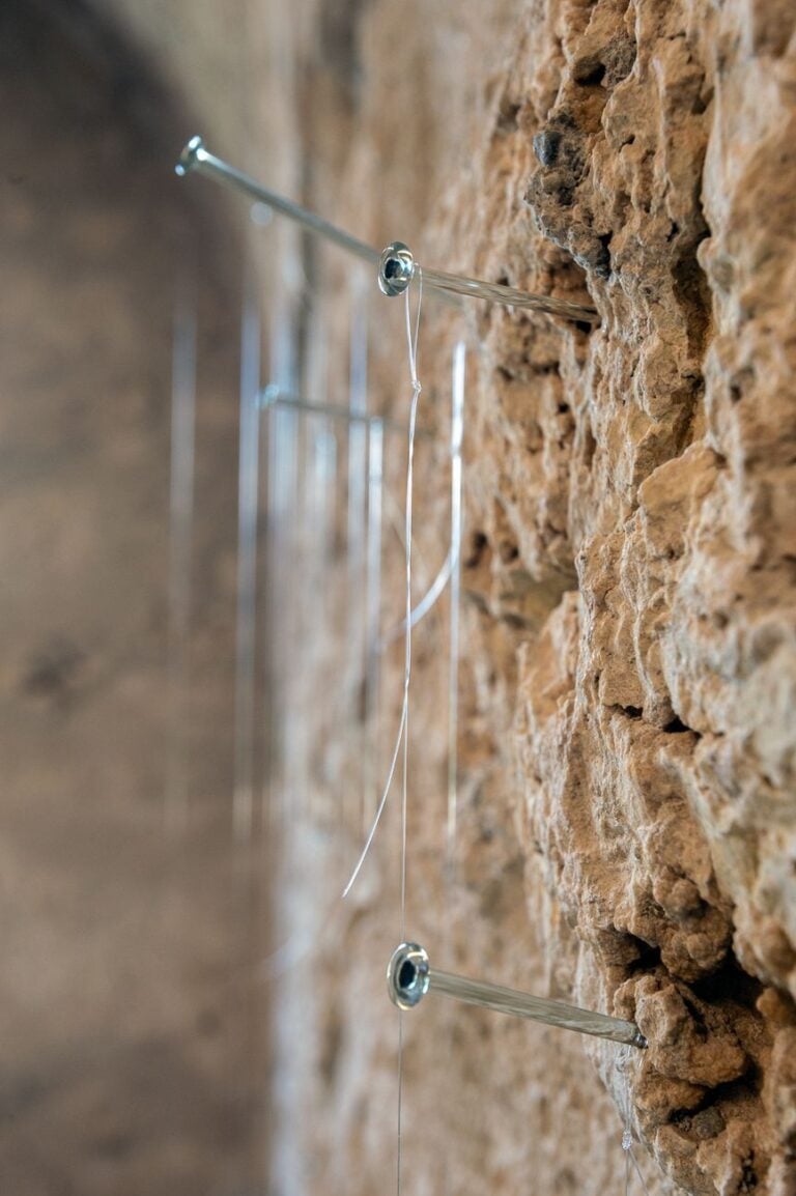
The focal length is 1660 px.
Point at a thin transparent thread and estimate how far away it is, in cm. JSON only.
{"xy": [410, 599], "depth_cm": 36.9}
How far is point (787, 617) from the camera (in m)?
0.25
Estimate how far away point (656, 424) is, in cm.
29.1
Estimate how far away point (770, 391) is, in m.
0.25
